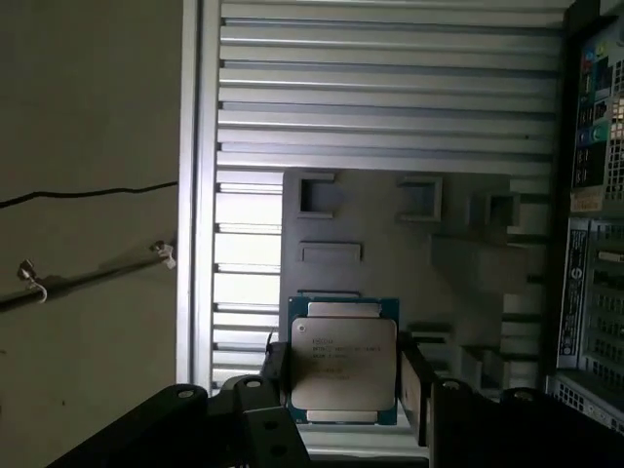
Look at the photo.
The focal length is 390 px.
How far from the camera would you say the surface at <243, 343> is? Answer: 38.6 centimetres
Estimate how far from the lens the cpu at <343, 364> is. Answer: 15.6 centimetres
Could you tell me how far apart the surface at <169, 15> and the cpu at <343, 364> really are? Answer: 133.4 centimetres
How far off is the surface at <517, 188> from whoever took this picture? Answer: 37.3 centimetres
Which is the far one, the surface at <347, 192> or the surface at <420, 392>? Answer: the surface at <347, 192>
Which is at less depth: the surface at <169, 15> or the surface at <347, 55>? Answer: the surface at <347, 55>
